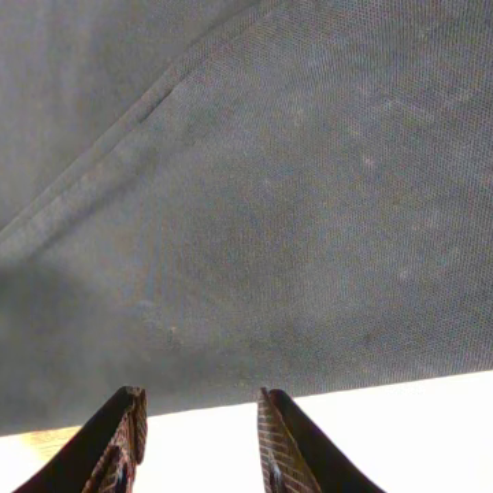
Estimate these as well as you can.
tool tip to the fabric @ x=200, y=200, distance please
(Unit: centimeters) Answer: 11.5 cm
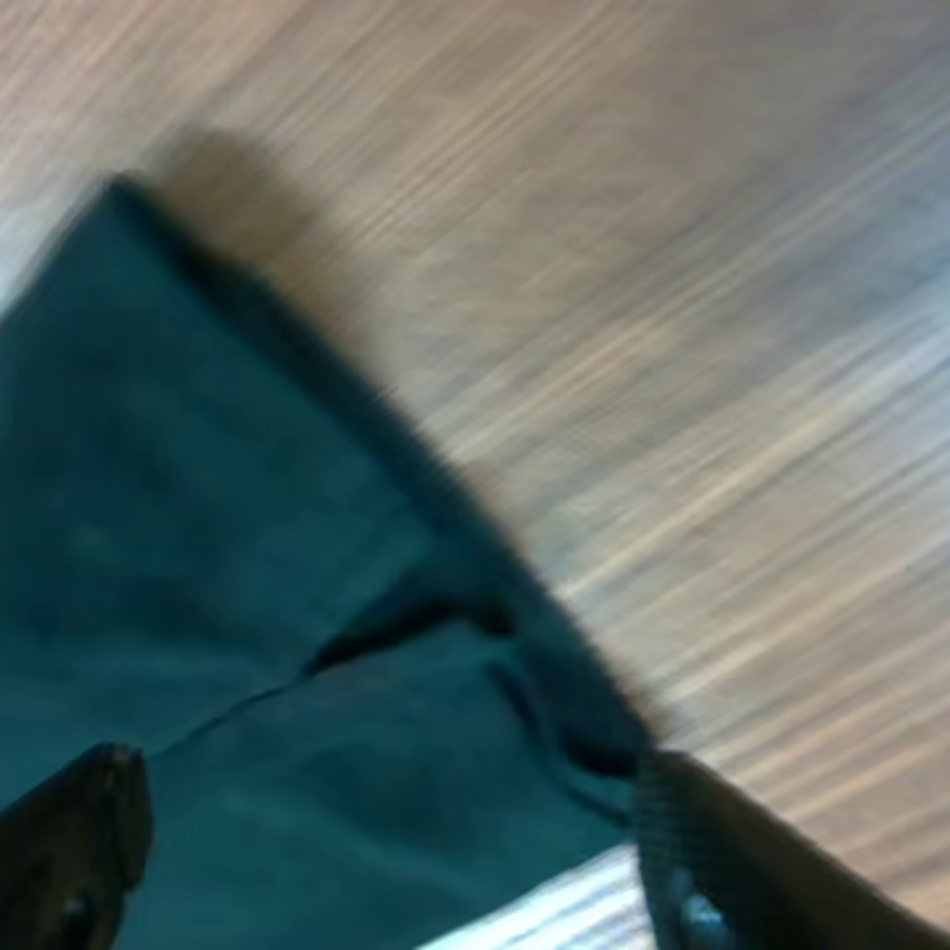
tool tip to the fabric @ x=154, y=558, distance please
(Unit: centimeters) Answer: 11.2 cm
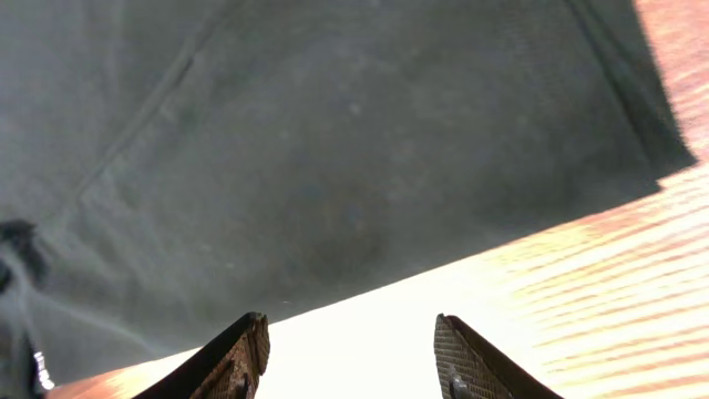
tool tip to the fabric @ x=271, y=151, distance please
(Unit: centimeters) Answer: 11.0 cm
